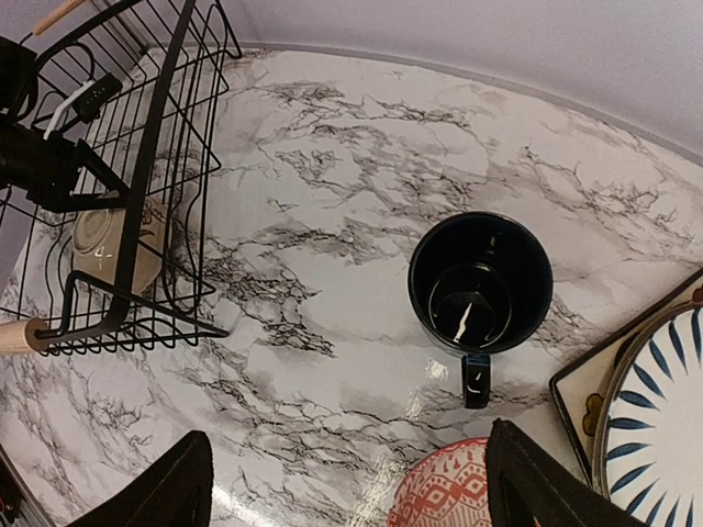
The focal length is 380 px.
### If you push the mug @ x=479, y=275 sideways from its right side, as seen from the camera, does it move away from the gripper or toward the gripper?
Toward the gripper

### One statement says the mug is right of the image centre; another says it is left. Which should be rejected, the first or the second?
The second

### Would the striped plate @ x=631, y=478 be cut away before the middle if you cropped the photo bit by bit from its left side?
No

